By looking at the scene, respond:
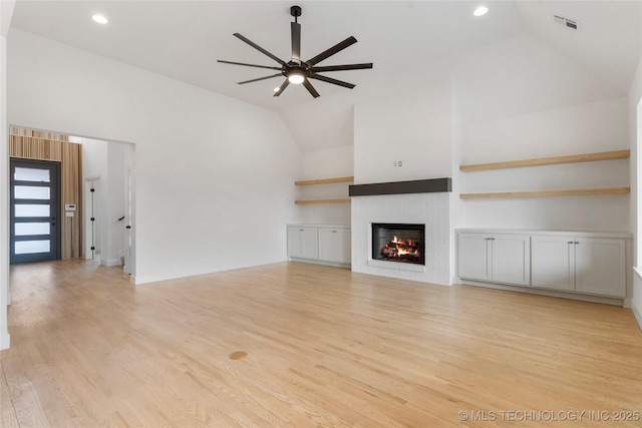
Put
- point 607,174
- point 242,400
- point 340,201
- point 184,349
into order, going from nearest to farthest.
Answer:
point 242,400, point 184,349, point 607,174, point 340,201

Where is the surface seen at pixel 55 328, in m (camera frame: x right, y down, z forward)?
(-2.74, 1.18, 3.27)

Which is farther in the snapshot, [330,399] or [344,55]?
[344,55]

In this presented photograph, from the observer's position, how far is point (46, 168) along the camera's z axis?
829 cm

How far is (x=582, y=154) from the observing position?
4383mm

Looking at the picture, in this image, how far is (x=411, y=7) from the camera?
3635 mm

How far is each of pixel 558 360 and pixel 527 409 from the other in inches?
34.9

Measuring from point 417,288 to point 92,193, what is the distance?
8586 mm

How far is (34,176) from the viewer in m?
8.15

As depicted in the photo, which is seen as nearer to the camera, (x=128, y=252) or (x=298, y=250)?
(x=128, y=252)

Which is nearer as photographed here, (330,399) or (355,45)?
(330,399)

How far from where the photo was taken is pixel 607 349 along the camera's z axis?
2688mm

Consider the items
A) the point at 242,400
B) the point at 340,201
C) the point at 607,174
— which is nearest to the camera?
the point at 242,400

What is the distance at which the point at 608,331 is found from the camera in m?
3.09

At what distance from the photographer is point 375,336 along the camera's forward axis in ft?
9.84

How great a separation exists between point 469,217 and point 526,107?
1.88 meters

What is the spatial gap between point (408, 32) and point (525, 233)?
3.16 m

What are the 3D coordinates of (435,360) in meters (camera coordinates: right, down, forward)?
(0.91, 1.16, 2.50)

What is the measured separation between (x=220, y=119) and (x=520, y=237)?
566cm

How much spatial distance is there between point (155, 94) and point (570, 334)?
6572 mm

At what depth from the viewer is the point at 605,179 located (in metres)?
4.36

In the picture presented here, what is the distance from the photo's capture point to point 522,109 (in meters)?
4.92

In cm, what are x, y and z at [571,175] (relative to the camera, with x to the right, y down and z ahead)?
(363, -55, 460)
